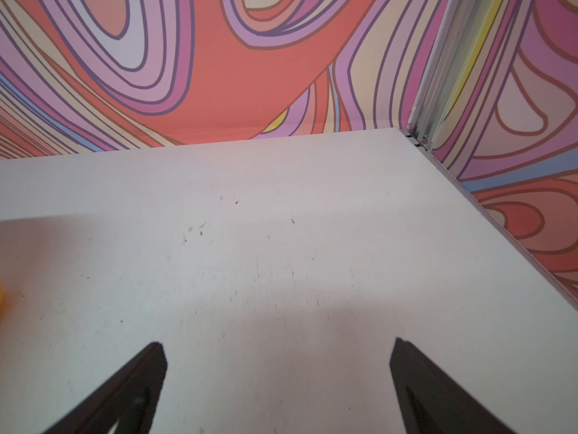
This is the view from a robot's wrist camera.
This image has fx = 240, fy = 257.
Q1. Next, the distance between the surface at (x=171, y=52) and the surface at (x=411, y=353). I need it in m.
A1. ~0.417 m

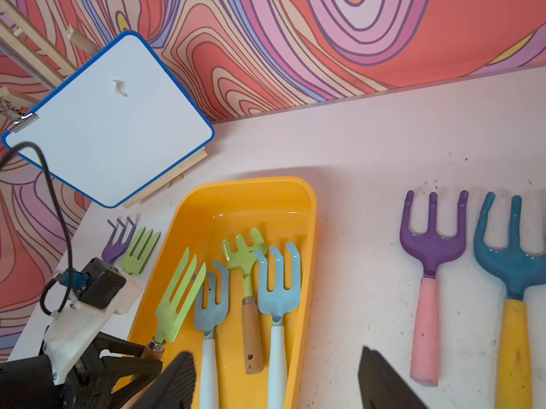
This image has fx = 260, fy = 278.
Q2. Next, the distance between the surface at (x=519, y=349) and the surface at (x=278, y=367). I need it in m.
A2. ~0.246 m

